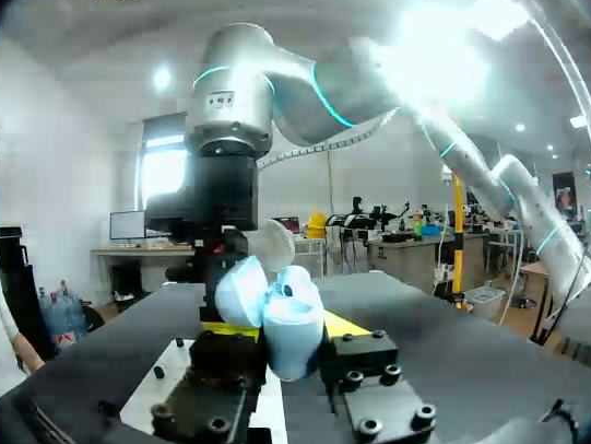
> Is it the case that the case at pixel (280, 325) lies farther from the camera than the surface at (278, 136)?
no
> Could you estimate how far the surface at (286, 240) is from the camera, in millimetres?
It's about 1265 millimetres away.
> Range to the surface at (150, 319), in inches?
The depth is 13.9 inches.
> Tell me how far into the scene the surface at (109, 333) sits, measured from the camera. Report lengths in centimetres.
Somewhere near 26.7 centimetres.
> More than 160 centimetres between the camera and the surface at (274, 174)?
yes
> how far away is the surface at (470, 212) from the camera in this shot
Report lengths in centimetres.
It's roughly 166.9 centimetres from the lens.
